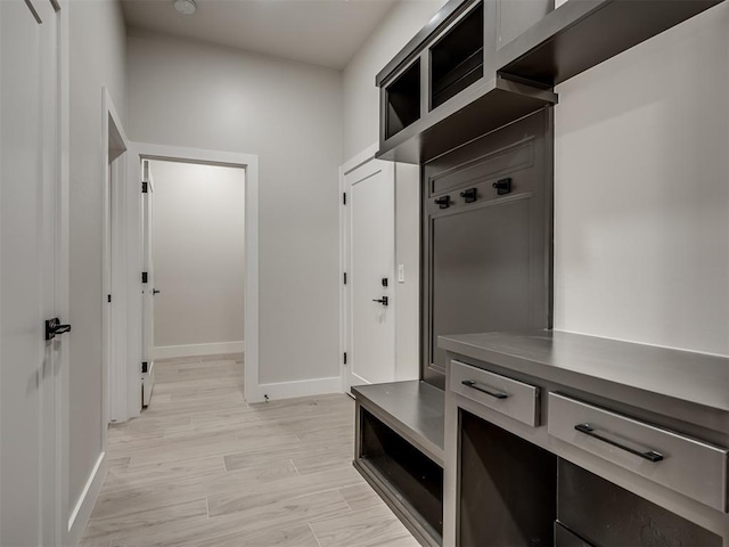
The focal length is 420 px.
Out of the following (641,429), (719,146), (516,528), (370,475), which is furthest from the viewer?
(370,475)

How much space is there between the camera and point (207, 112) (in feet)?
11.4

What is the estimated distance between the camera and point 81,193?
184 centimetres

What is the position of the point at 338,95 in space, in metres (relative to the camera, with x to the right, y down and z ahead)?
(-0.24, -1.68, 3.93)

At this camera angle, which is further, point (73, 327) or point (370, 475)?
point (370, 475)

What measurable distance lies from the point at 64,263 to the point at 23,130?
1.75ft

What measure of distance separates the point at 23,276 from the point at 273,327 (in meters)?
2.51

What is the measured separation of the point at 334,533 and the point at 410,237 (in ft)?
5.63

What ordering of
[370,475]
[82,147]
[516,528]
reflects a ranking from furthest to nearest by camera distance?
[370,475] > [82,147] > [516,528]

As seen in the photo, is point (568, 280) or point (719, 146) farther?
point (568, 280)

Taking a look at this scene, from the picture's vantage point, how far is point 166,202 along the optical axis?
540 cm

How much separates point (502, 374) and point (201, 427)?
2.49 meters

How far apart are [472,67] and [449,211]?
2.41 ft

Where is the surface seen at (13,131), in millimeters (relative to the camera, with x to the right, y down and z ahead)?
(-983, -397, 1170)

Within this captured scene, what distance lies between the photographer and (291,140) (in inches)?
148

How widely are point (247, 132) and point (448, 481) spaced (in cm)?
316

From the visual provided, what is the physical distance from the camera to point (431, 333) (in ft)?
8.26

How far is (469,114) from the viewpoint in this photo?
1780 mm

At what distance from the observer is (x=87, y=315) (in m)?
1.96

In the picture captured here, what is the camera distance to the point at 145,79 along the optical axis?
130 inches

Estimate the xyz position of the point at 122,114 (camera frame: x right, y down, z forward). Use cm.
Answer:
(-174, -114, 301)

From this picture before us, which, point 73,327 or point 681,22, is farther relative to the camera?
point 73,327

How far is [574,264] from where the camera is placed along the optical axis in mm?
1613
